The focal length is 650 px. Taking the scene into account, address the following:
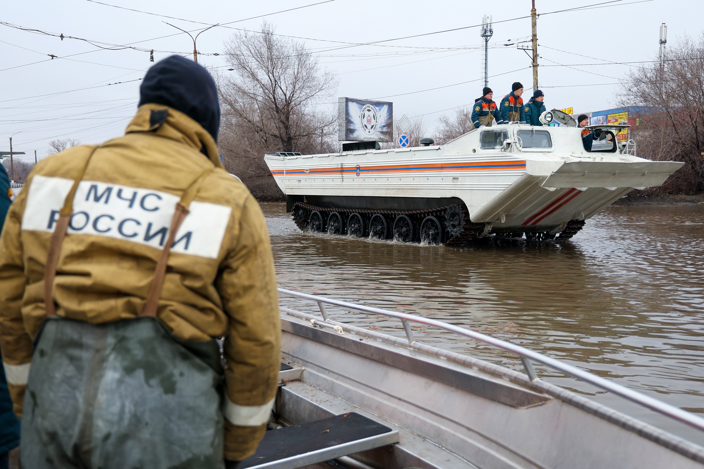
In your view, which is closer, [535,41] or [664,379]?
[664,379]

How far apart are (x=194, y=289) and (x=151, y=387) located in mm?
268

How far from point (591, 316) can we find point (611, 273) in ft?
10.7

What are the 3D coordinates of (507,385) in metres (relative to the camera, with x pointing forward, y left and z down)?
(3.05, -0.73, 0.71)

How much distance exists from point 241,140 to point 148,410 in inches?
1690

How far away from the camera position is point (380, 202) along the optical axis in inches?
672

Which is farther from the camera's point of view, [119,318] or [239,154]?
[239,154]

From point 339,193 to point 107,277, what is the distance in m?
16.7

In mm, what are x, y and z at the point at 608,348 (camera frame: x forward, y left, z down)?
(5828, -2310, 1028)

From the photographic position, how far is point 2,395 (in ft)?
7.90

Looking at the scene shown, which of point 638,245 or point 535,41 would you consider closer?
point 638,245

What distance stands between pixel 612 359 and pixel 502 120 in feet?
30.8

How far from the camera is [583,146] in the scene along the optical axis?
14.0 m

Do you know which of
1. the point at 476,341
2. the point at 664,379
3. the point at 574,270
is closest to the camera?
the point at 664,379

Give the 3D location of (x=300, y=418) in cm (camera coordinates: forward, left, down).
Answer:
(393, 31, 112)

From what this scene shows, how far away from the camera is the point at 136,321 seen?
1652 millimetres

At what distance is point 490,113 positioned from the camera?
1419 cm

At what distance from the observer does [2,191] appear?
8.22 feet

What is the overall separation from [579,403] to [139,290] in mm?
1909

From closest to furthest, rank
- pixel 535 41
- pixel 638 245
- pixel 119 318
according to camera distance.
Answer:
pixel 119 318, pixel 638 245, pixel 535 41

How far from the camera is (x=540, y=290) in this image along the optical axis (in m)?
8.78

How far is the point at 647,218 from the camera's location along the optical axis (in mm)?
22172

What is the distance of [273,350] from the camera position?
1793 mm
